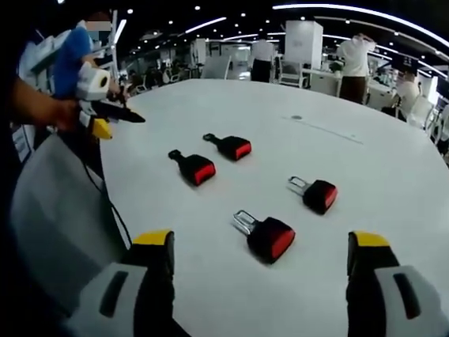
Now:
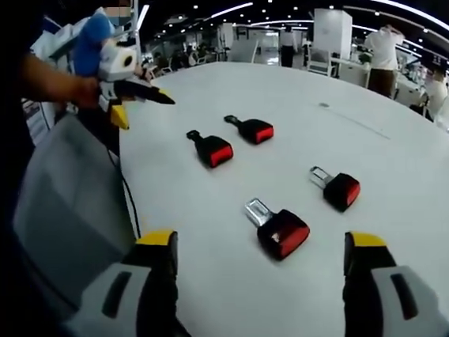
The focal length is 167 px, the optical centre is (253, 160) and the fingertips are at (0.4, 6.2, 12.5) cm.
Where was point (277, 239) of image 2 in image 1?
[267, 244]
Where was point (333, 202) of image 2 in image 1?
[313, 206]
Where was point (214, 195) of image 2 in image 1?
[202, 211]
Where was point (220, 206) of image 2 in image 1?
[208, 220]
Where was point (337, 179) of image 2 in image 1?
[315, 185]
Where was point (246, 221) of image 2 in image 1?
[234, 231]
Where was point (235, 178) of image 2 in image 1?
[220, 193]
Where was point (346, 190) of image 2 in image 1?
[324, 194]
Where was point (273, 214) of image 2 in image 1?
[260, 223]
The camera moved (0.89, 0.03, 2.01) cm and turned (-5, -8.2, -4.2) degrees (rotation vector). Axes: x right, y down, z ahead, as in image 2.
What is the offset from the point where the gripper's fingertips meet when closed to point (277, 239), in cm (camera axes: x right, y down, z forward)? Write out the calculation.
In image 1: (267, 244)
Lens distortion: small
Corrected for the turn = (267, 244) rotated by (5, 8.2, 4.2) degrees = (285, 230)
Disparity in y = 230 − 239 = -9 px, too small to triangulate
Estimated depth ≈ 16.5 cm
Right of the camera ≈ 2.6 cm
Down from the camera ≈ 8.6 cm
From the fingertips = (right, down, depth) − fingertips = (2.6, 8.6, 16.5) − (0.4, 6.2, 12.5) = (2.2, 2.4, 4.0) cm
Between the fingers? no
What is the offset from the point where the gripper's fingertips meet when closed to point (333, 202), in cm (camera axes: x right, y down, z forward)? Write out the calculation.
In image 1: (313, 206)
Lens distortion: too large to triangulate
Estimated depth ≈ 22.0 cm
Right of the camera ≈ 11.8 cm
Down from the camera ≈ 6.2 cm
From the fingertips = (right, down, depth) − fingertips = (11.8, 6.2, 22.0) − (0.4, 6.2, 12.5) = (11.4, 0.0, 9.5) cm
Between the fingers? no
